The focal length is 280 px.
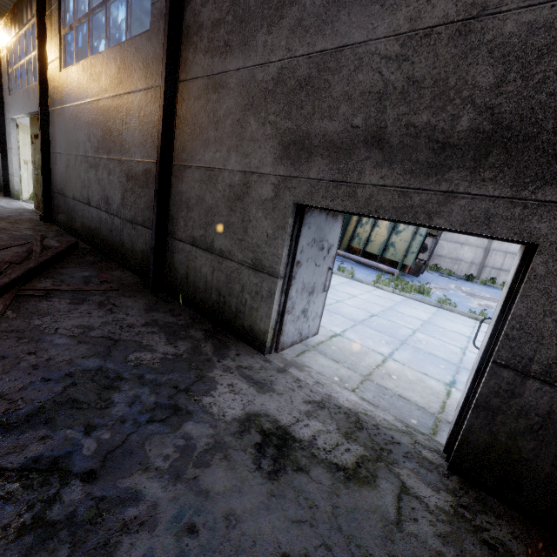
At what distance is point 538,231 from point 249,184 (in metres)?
3.17

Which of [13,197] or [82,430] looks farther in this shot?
[13,197]

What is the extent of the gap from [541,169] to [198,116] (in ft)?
14.6

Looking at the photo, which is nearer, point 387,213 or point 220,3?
point 387,213

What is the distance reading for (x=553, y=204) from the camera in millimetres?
2061

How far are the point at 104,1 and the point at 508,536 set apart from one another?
10981 mm

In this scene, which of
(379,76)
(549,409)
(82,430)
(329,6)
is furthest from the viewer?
(329,6)

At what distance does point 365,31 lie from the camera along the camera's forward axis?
2785 millimetres

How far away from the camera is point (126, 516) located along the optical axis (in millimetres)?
1846

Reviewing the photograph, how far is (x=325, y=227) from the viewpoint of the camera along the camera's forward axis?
4176 mm

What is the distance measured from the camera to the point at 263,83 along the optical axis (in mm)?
3643

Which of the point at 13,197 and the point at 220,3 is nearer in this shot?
the point at 220,3

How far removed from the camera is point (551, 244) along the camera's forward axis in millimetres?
2084

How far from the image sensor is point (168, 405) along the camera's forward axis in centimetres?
284

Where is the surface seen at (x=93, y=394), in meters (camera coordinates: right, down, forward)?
(-1.86, 1.17, 2.80)

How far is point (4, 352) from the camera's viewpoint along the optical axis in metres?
3.16

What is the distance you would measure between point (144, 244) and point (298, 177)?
4124 mm

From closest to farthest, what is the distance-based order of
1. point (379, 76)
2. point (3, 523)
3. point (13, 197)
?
point (3, 523), point (379, 76), point (13, 197)

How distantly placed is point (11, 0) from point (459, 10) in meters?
17.0

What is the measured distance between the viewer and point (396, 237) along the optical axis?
536 inches

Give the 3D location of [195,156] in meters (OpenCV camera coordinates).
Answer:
(-1.39, -2.05, 4.67)

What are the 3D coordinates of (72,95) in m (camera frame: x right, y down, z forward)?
(-5.88, -5.23, 7.95)

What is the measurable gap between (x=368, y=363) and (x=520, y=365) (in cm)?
249
